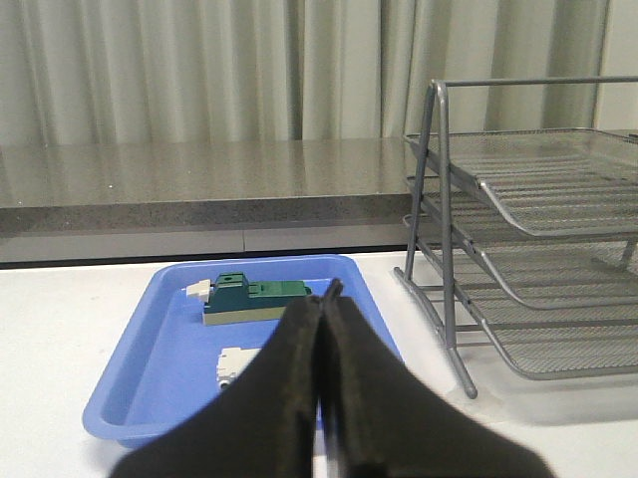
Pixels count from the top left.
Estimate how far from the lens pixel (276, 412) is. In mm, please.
Its depth is about 71 mm.
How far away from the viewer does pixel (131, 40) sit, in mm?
1125 mm from the camera.
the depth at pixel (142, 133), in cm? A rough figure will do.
120 cm, roughly.
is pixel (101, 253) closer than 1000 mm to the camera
Yes.
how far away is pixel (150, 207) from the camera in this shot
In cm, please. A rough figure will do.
It's 72 cm away.
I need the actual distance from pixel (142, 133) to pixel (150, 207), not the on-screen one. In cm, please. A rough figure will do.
Estimated: 54 cm.
